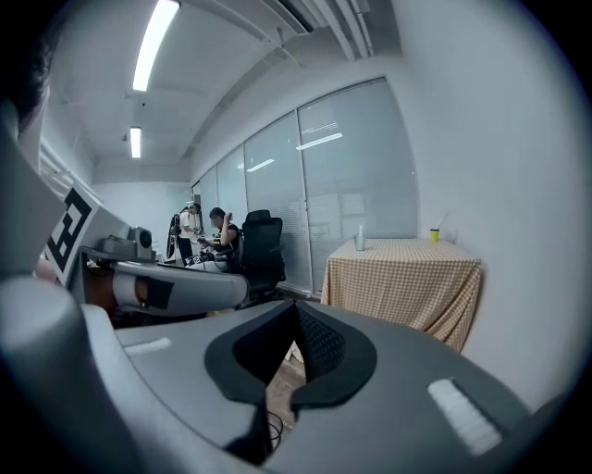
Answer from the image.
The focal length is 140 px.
Query: Find the depth of the surface at column 223, row 164. Use a full sentence.
Result: Relative to the camera, the surface at column 223, row 164 sits at a depth of 2.55 metres.
Query: Depth ordering question: the surface at column 255, row 143 in front of the surface at column 289, row 183 relative to the camera? (yes/no)
Result: No.
Query: Between the surface at column 185, row 246 and the surface at column 284, row 233, how far is it? Use a full sentence.
Result: The surface at column 284, row 233 and the surface at column 185, row 246 sit about 2.11 metres from each other.
